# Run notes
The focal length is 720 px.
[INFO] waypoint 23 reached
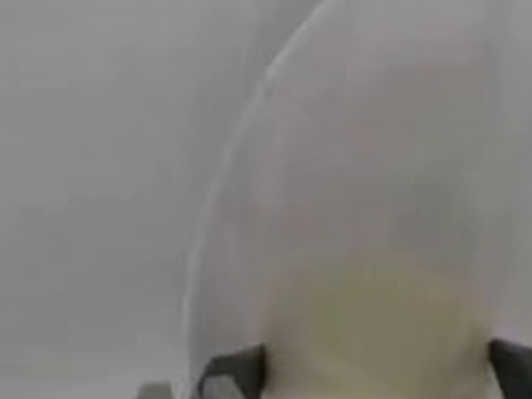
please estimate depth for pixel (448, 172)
0.242 m.
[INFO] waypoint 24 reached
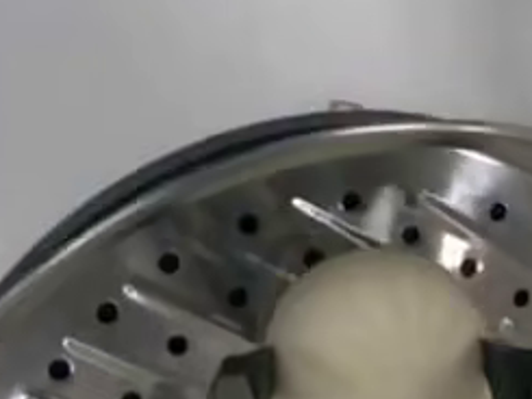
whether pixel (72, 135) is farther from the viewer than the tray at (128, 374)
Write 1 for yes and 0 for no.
1
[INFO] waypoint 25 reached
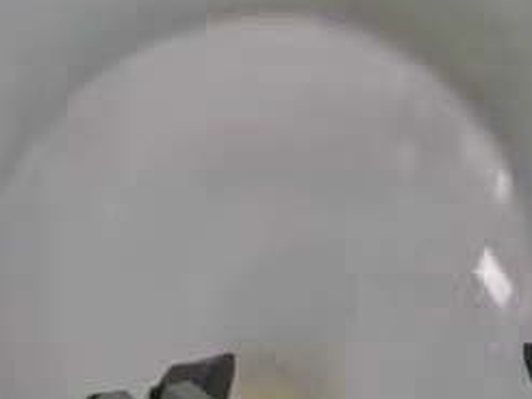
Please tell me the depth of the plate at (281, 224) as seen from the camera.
0.412 m.
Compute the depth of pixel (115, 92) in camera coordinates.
0.374 m.
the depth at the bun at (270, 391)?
0.414 m.
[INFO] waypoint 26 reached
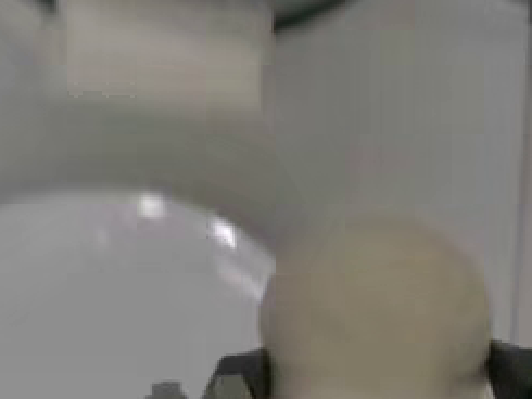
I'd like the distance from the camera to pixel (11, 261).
0.445 m.
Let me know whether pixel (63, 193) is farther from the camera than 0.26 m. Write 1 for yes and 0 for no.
1
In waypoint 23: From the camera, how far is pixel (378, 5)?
0.223 m.
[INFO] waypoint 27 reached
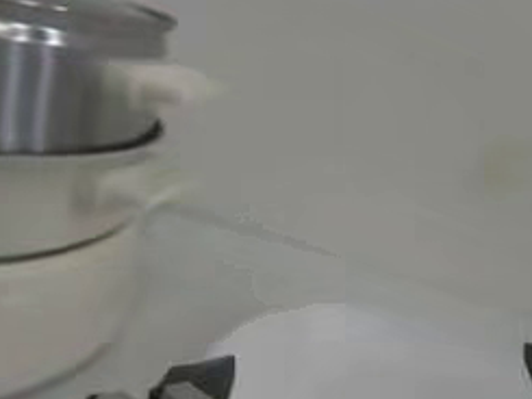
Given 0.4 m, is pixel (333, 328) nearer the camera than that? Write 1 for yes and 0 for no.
0
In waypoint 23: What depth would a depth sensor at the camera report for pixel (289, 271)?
0.240 m.
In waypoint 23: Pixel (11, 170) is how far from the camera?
0.254 m.
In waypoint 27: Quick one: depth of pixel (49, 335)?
0.409 m.
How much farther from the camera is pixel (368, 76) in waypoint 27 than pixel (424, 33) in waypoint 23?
0.478 m.
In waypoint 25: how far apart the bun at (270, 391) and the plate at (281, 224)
0.096 m.
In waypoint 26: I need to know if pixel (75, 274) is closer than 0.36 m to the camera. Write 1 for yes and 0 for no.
0
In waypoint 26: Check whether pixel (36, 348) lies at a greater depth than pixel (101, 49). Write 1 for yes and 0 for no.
1
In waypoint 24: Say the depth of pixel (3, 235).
0.372 m.
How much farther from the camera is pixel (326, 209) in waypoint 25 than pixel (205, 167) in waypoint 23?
0.166 m.
